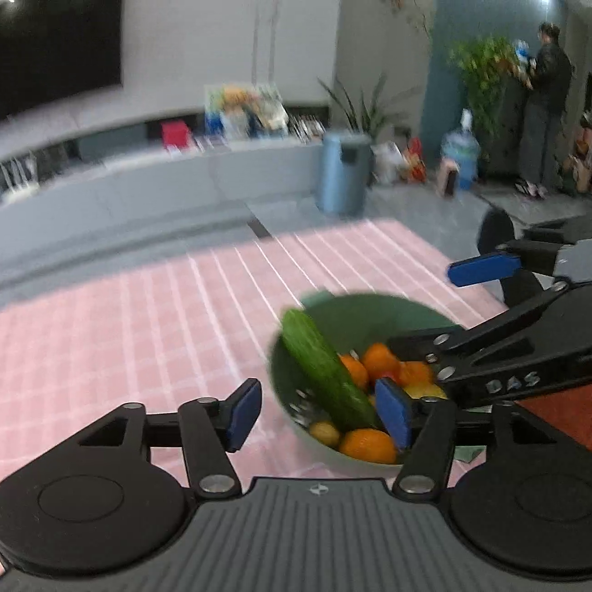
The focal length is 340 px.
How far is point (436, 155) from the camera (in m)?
2.370
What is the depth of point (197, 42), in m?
1.242
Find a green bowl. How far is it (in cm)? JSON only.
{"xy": [362, 314], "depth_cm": 35.7}
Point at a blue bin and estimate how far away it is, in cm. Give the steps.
Location: (344, 173)
Edges: (320, 170), (370, 176)
Span in pixels = √((370 − 320)² + (176 − 170)²) = 50 px
Real span ≈ 23.8 cm
Distance from the camera = focal length × real span / span in pixels = 340 × 23.8 / 50 = 161.8 cm
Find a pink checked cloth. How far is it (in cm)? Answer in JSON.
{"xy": [135, 328], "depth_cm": 39.3}
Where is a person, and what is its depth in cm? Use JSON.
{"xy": [544, 91], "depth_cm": 181.7}
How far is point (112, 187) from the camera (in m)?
1.292
